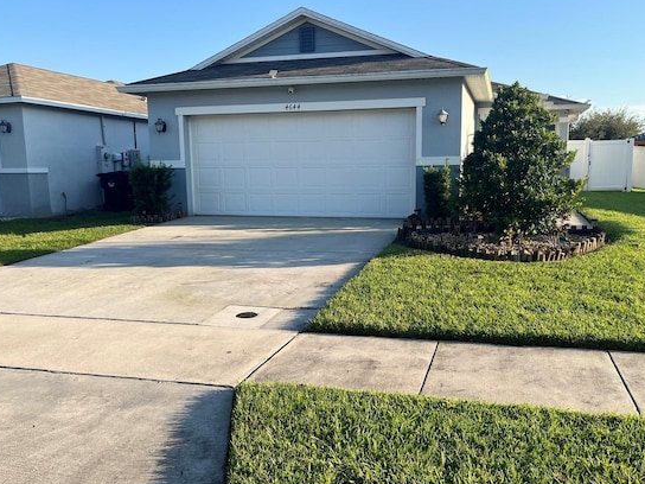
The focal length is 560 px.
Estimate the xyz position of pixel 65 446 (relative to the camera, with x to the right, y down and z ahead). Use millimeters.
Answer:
(-1488, 1188, 3283)

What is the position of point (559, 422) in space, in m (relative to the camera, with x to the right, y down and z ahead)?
(1.37, 1.05, 3.16)

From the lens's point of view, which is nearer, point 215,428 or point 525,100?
point 215,428

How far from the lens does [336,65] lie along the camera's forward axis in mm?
12863

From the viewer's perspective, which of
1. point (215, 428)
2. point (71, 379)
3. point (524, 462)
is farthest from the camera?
point (71, 379)

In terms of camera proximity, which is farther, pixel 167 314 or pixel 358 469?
pixel 167 314

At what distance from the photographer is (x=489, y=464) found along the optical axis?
2.79 metres

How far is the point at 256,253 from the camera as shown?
8.92m

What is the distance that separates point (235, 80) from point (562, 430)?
11.1 metres

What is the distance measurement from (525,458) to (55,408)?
9.81ft

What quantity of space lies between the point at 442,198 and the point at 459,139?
1.71m

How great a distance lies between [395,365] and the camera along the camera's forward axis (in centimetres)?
421

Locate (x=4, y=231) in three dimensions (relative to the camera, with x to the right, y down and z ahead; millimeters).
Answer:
(-6649, -208, 11941)

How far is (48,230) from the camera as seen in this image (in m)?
11.9

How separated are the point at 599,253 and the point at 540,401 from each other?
4.99 metres

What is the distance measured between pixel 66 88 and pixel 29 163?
3300 millimetres

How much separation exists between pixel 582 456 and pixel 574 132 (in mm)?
37472

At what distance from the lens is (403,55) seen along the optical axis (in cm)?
1311

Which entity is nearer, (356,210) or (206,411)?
(206,411)

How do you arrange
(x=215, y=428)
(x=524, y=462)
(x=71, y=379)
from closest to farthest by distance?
(x=524, y=462) → (x=215, y=428) → (x=71, y=379)

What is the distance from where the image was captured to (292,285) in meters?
6.87

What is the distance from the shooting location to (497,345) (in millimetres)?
4555

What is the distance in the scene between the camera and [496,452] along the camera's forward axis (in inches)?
114
